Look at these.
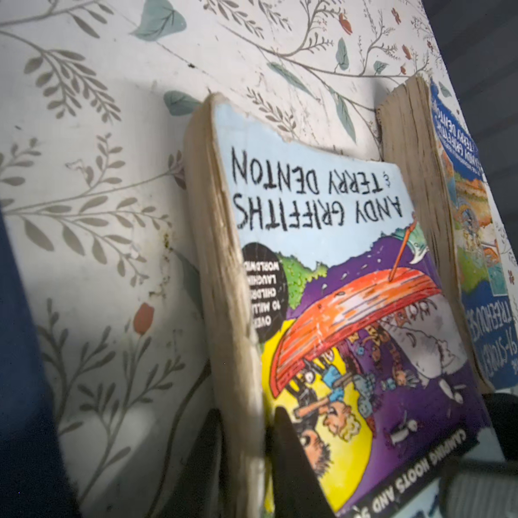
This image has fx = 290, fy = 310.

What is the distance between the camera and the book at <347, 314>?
It's roughly 121 mm from the lens.

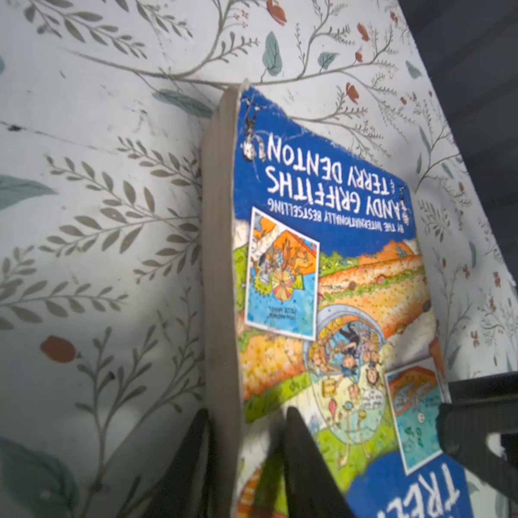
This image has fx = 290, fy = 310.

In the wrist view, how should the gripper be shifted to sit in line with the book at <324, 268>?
You'd go 34 mm to the right and 30 mm up.

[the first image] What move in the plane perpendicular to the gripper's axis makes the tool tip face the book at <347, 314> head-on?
Approximately 44 mm to the right and 14 mm up.

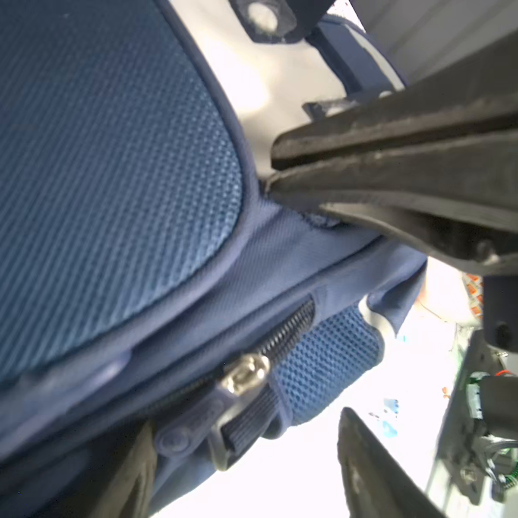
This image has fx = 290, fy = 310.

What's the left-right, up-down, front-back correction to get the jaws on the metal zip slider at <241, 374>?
Roughly 0 mm to the left, 24 mm up and 2 mm back.

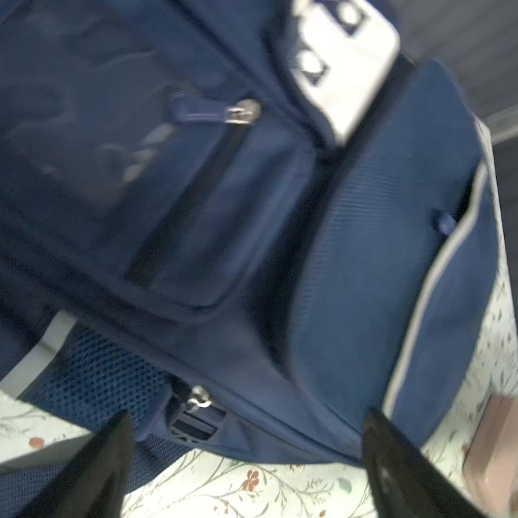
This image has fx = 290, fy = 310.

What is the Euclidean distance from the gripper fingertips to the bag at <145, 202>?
That's about 97 mm.

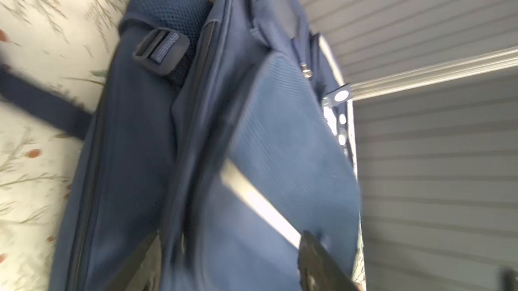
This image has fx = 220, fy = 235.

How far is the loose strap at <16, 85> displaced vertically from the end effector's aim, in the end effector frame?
Shift 37 mm up to line up.

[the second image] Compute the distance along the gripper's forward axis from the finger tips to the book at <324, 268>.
I'd say 43 mm.

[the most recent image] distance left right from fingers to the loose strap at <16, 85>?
150 mm to the left, roughly.

